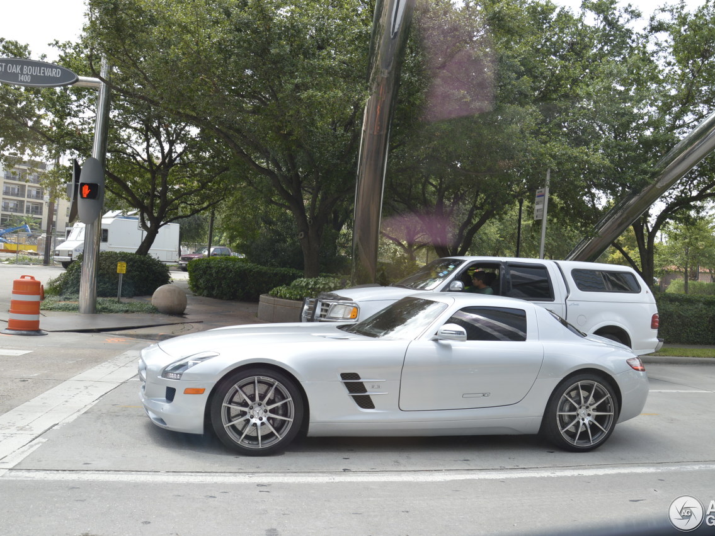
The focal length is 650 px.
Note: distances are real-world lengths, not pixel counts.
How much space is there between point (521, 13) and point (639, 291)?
8.10 m

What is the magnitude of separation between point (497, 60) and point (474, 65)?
728mm

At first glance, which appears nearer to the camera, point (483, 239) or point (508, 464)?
point (508, 464)

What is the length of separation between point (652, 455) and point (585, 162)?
1159 centimetres

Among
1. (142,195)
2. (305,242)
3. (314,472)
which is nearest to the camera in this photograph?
(314,472)

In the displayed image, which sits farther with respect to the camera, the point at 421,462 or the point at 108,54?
the point at 108,54

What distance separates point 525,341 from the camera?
5.89 m

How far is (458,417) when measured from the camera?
550cm

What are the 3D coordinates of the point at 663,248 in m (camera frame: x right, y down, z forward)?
(21.76, -1.39, 46.27)

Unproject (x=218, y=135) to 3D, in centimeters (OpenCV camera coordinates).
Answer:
(-350, -336, 1642)

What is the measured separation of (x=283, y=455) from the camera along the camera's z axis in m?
5.22

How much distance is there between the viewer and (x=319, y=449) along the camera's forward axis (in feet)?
18.0

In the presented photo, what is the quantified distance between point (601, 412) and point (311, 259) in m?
13.1

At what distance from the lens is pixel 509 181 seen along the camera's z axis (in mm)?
17217

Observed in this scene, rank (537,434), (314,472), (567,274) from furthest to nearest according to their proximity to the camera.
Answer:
1. (567,274)
2. (537,434)
3. (314,472)

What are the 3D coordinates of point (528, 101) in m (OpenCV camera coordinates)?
(4.51, -4.40, 17.19)

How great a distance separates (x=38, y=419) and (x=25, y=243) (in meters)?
61.9

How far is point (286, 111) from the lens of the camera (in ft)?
45.6

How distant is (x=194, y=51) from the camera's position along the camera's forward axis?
43.9 feet

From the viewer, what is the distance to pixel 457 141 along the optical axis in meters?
14.9

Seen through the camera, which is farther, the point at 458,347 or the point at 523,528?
the point at 458,347

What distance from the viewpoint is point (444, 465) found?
17.3ft

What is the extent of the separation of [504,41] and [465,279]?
8.31 metres
